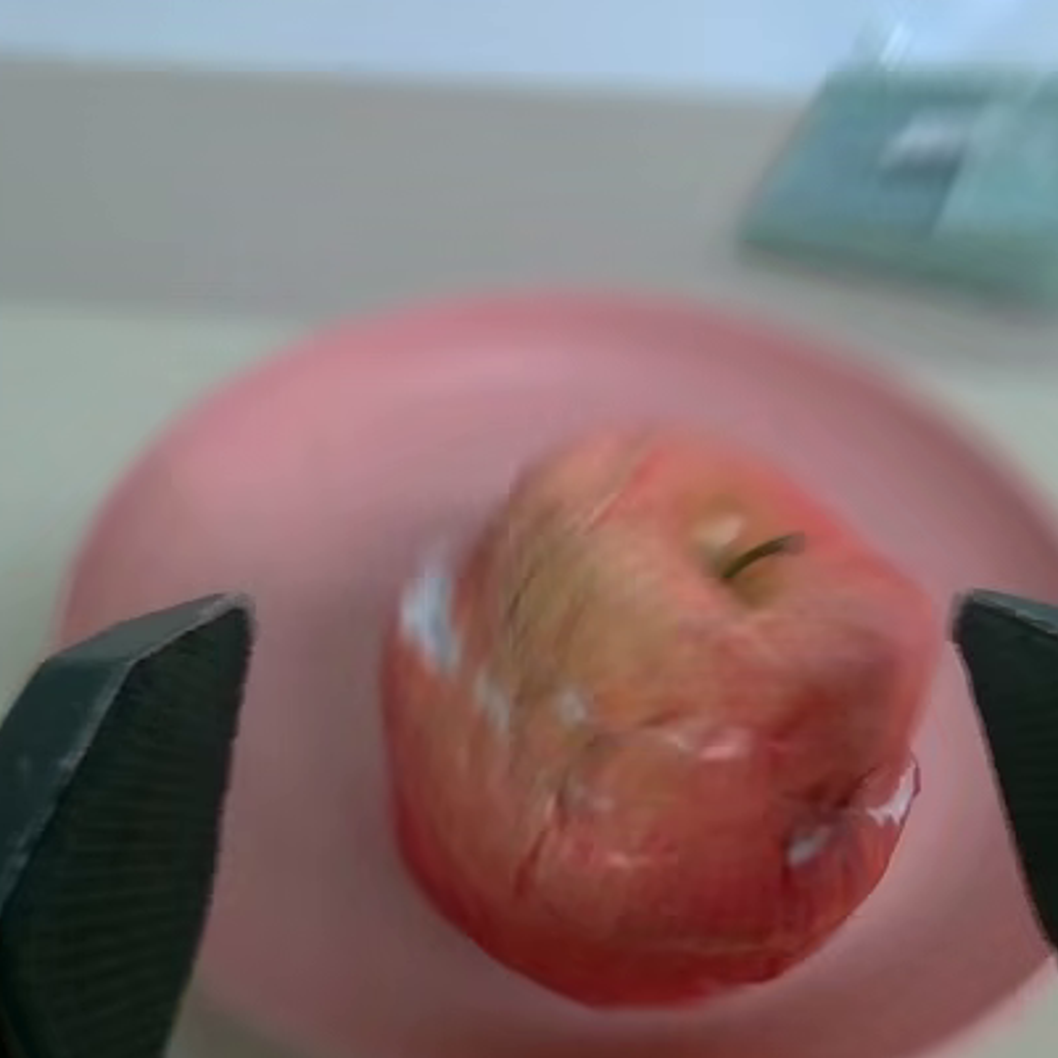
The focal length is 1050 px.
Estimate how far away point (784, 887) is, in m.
0.12
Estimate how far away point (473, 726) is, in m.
0.14
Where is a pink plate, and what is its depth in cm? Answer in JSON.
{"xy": [328, 510], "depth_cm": 23.7}
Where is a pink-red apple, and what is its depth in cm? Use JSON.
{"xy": [655, 708], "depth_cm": 12.3}
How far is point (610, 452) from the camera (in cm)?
15.8
